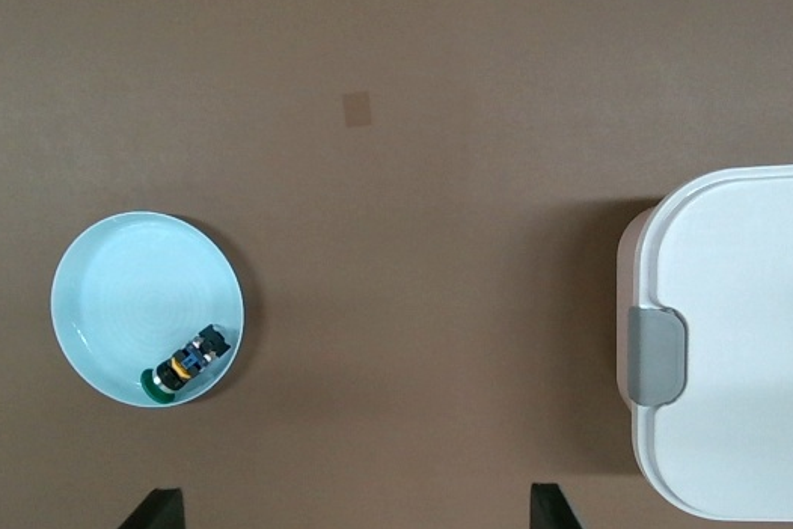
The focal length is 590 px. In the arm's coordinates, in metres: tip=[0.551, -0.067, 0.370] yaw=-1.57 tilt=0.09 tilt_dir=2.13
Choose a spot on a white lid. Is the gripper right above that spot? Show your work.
White lid: pixel (766, 437)
Where the gripper would land: (417, 287)
Error right in the picture ≈ 0.235 m
Error up in the picture ≈ -0.078 m
Picture right, in the arm's axes = (cos(yaw), sin(yaw)) = (cos(-1.57), sin(-1.57)) = (0.001, -1.000)
Picture up, in the arm's axes = (-sin(yaw), cos(yaw)) = (1.000, 0.001)
Move = error right * picture right + error up * picture up = 0.235 * (0.001, -1.000) + (-0.078) * (1.000, 0.001) = (-0.078, -0.235) m
New position = tip + move = (0.551, -0.067) + (-0.078, -0.235) = (0.473, -0.302) m
Distance to move = sqrt((-0.078)^2 + (-0.235)^2) = 0.248 m
Lined up (within 0.02 m)? 0.248 >= 0.02, so no
